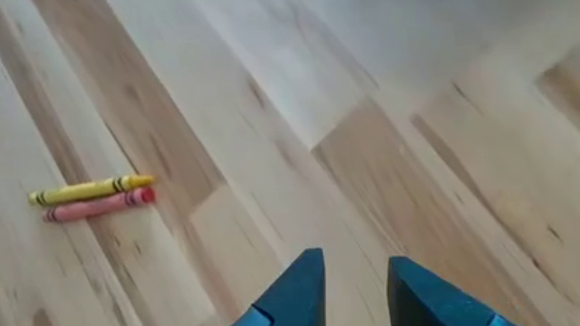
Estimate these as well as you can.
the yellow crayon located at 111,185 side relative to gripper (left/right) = left
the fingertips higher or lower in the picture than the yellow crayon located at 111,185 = lower
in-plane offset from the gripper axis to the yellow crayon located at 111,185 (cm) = left: 12.9, down: 3.2
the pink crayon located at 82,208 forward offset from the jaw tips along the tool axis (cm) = 15.2
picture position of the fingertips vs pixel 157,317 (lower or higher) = higher
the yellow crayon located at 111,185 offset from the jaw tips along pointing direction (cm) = 14.8
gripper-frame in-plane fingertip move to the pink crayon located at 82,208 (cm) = left: 15.0, down: 4.8
